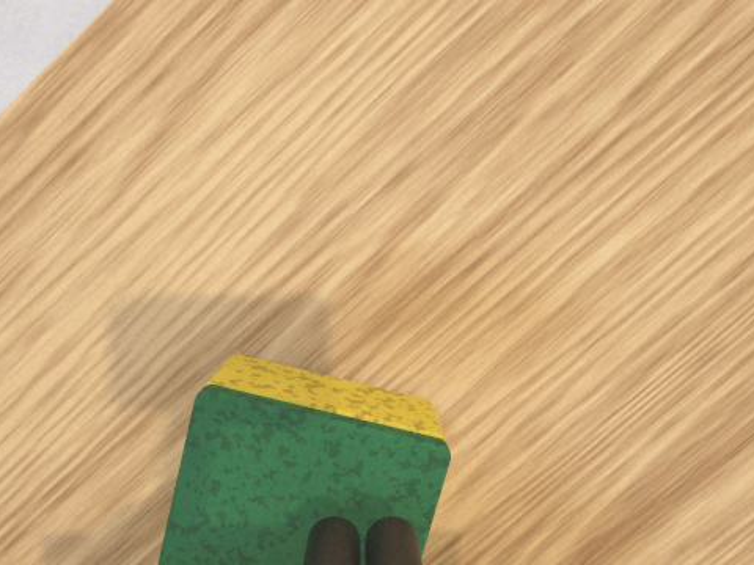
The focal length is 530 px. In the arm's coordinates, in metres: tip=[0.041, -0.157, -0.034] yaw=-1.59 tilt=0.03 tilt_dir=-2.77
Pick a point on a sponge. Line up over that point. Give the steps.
Sponge: at (297, 463)
Where the gripper would land: (362, 506)
Offset right in the picture ≈ -0.016 m
Offset up in the picture ≈ 0.012 m
Picture right, in the arm's axes = (cos(yaw), sin(yaw)) = (cos(-1.59), sin(-1.59)) = (-0.019, -1.000)
Picture up, in the arm's axes = (-sin(yaw), cos(yaw)) = (1.000, -0.019)
Move = offset right · picture right + offset up · picture up = -0.016 · (-0.019, -1.000) + 0.012 · (1.000, -0.019) = (0.012, 0.016) m
Goal = tip + move = (0.041, -0.157) + (0.012, 0.016) = (0.053, -0.141) m
Length of the move = √(0.012² + 0.016²) = 0.02000 m
Already lined up (within 0.02 m)? 0.02000 ≥ 0.02, so no
